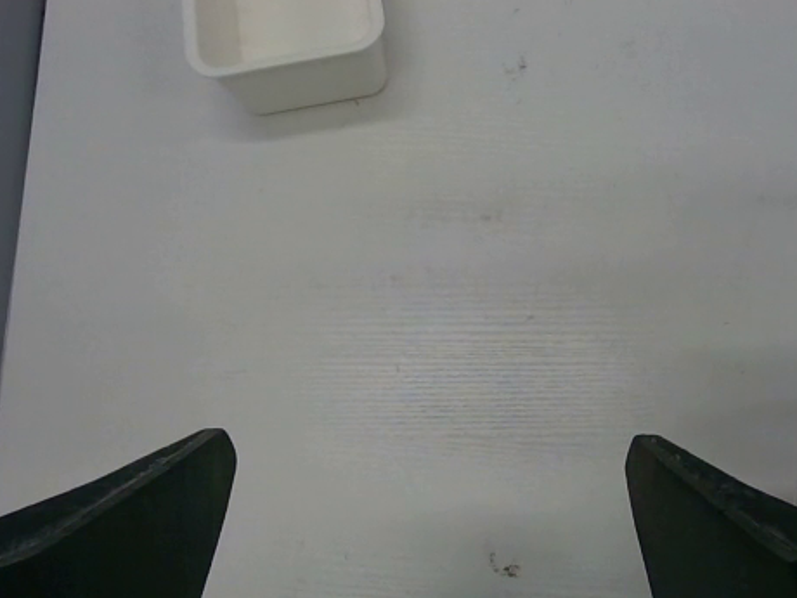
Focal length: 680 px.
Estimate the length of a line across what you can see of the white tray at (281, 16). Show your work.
True size ≈ 9.8 cm
Opposite edges: (187, 29), (384, 22)
Size in pixels = √((384 − 187)² + (29 − 22)²) = 197 px
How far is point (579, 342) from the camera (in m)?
0.35
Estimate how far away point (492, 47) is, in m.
0.38
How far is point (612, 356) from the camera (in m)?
0.35
